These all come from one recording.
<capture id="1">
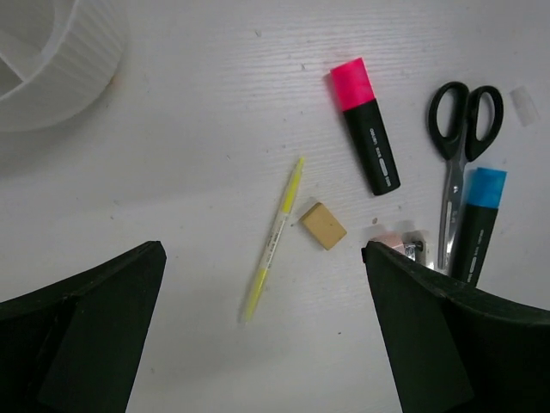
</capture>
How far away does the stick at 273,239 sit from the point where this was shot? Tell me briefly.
The stick at 273,239 is at a depth of 26.9 cm.

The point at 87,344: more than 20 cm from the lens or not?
no

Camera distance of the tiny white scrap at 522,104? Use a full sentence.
The z-distance from the camera to the tiny white scrap at 522,104 is 28.7 cm.

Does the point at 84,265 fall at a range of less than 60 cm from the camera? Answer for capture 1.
yes

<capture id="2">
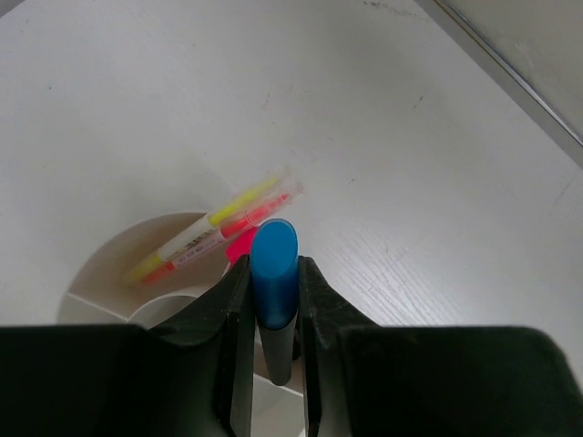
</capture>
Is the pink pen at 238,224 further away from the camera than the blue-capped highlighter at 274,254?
yes

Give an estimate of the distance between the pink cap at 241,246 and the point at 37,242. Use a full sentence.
Taking depth into account, the pink cap at 241,246 and the point at 37,242 are 20.2 cm apart.

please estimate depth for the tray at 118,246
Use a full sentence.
From the viewpoint of this photo, the tray at 118,246 is 19.6 cm away.

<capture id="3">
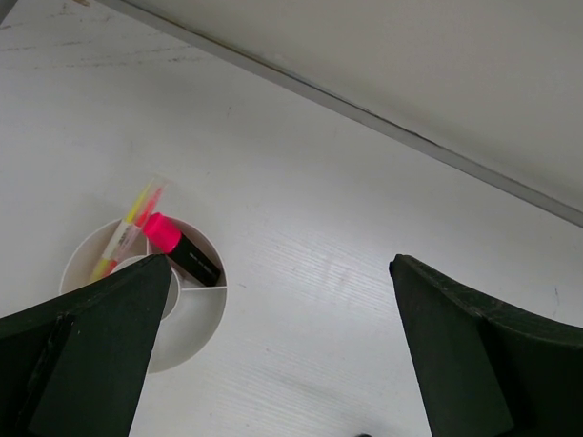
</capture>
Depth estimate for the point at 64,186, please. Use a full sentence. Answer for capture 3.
The estimated depth of the point at 64,186 from the camera is 43.6 cm.

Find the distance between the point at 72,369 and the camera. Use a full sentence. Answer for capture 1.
The estimated depth of the point at 72,369 from the camera is 8.4 cm.

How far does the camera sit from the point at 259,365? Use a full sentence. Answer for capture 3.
The point at 259,365 has a depth from the camera of 43.9 cm.

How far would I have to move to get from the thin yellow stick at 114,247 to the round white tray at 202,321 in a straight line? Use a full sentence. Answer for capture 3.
The thin yellow stick at 114,247 and the round white tray at 202,321 sit about 10.9 cm from each other.

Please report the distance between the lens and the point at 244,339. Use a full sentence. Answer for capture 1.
The photo places the point at 244,339 at a depth of 28.0 cm.

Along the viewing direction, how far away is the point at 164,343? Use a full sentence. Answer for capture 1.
Measured from the camera, the point at 164,343 is 27.1 cm away.

